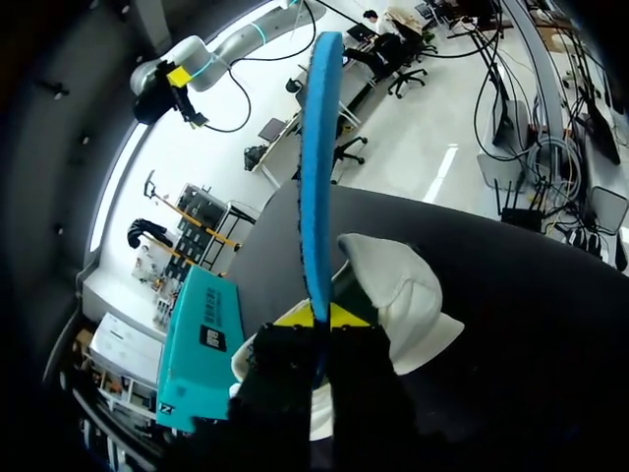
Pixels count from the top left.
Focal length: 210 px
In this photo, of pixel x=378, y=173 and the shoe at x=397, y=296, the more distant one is pixel x=378, y=173.
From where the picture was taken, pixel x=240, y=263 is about seventy centimetres away.
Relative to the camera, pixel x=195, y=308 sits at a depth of thirty-eight centimetres.
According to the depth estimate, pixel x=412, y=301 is ten centimetres from the camera.
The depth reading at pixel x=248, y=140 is two hundred seventy-three centimetres.
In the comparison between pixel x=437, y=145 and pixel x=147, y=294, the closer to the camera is pixel x=437, y=145.
